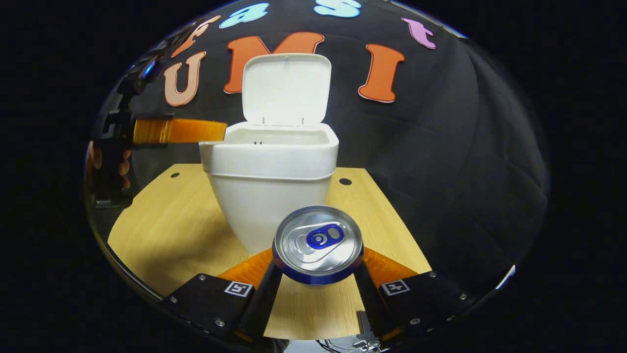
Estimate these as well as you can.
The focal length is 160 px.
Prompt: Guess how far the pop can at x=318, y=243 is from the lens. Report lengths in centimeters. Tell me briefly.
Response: Along the camera's viewing axis, the pop can at x=318, y=243 is 9.9 cm out.

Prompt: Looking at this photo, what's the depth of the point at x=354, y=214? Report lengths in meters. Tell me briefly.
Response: Relative to the camera, the point at x=354, y=214 sits at a depth of 0.400 m.

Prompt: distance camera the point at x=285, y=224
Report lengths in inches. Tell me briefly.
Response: The distance between the lens and the point at x=285, y=224 is 4.2 in.

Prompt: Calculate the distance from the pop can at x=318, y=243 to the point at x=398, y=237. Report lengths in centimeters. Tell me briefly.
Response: The straight-line distance between the pop can at x=318, y=243 and the point at x=398, y=237 is 31.8 cm.

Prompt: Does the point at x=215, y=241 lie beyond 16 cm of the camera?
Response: Yes

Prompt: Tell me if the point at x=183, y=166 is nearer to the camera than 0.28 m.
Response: No

